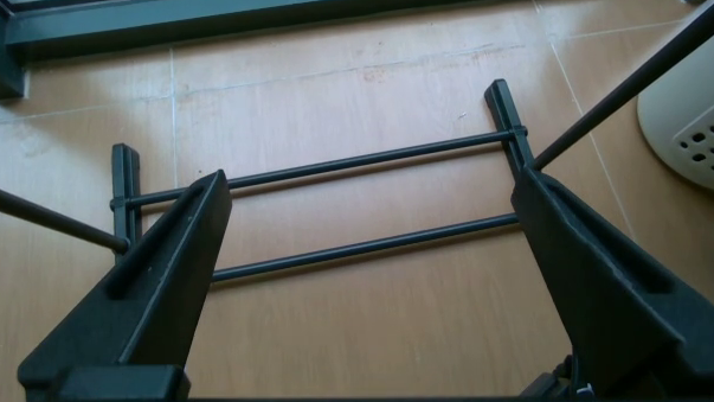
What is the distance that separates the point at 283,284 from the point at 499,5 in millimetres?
757

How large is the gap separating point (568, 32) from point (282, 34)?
24.47 inches

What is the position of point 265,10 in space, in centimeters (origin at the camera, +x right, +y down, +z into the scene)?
(-18.6, -38.7, 77.4)

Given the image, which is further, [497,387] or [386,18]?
[386,18]

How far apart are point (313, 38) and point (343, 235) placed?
43.3 centimetres

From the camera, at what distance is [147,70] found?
29.86 inches

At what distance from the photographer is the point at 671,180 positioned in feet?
2.463

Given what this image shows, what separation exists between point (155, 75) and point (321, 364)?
0.633 m

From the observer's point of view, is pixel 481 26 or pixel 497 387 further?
pixel 481 26

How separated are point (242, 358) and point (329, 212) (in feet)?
0.883

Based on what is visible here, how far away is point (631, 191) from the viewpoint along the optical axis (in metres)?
0.736

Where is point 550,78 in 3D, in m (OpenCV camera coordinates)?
(0.395, -0.251, 0.800)

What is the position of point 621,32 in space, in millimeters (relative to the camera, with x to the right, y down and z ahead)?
(577, -369, 855)

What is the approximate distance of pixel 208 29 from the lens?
0.772m

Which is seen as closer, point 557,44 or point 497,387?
point 497,387

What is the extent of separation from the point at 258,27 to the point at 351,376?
0.696m

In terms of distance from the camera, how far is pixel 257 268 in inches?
24.82

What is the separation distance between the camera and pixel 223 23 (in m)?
0.772

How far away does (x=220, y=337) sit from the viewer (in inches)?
23.72

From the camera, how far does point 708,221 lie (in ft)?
2.388

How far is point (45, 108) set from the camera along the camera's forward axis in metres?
0.717
